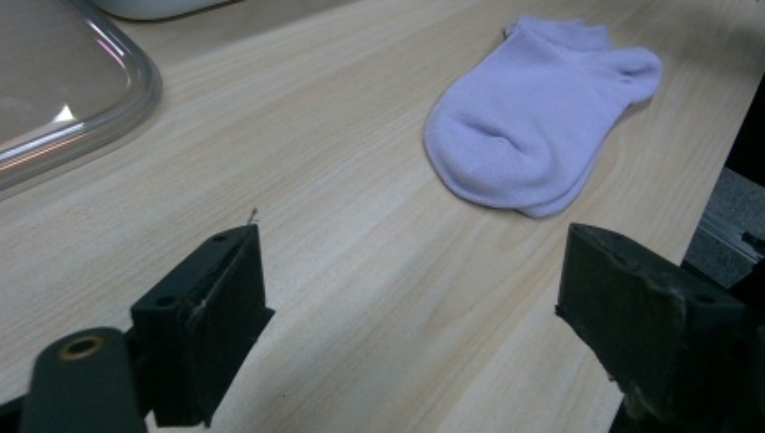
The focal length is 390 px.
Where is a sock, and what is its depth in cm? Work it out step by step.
Pixel: (540, 112)
Endpoints: (477, 65), (594, 153)
Apparent span = √((594 - 477)² + (153 - 65)²) = 146 px
True span ≈ 8.2 cm
Depth = focal length · true span / apparent span = 390 · 8.2 / 146 = 21.9 cm
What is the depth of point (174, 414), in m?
0.07
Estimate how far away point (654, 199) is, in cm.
20.3
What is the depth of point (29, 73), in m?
0.16
